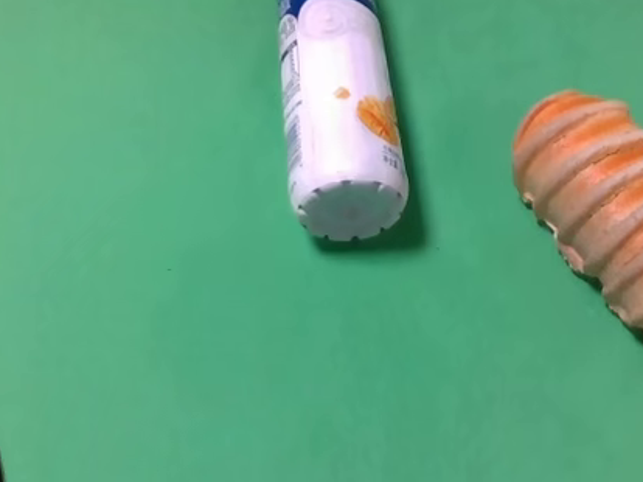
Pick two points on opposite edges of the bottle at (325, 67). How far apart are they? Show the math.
True size ≈ 4.1 cm
Edge pixels: (281, 74), (384, 58)
Size in pixels = √((384 - 281)² + (74 - 58)²) = 104 px
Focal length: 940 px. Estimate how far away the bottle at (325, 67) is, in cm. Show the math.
Depth = focal length · true size / size in pixels = 940 · 4.1 / 104 = 37.1 cm
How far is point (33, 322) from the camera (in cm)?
34.9
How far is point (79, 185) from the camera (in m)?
0.388
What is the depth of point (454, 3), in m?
0.467
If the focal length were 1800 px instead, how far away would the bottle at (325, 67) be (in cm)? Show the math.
Depth = focal length · true size / size in pixels = 1800 · 4.1 / 104 = 71.0 cm
